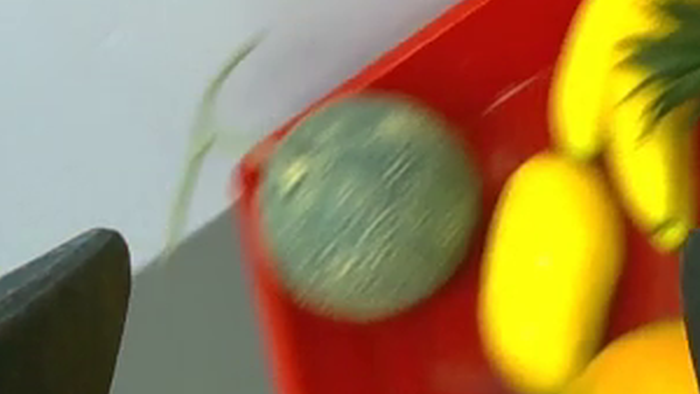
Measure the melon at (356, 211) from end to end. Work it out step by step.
Actual size ~ 11.5 cm
Edges: (271, 254), (467, 156)
Size in pixels = sqrt((467 - 271)**2 + (254 - 156)**2) = 219 px
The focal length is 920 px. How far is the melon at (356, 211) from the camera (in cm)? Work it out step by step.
Distance = focal length * actual size / size in pixels = 920 * 11.5 / 219 = 48.3 cm
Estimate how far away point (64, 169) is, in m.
0.599
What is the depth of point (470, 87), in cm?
56.2
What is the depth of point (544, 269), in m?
0.445
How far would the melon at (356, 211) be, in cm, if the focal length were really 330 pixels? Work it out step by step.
Distance = focal length * actual size / size in pixels = 330 * 11.5 / 219 = 17.3 cm
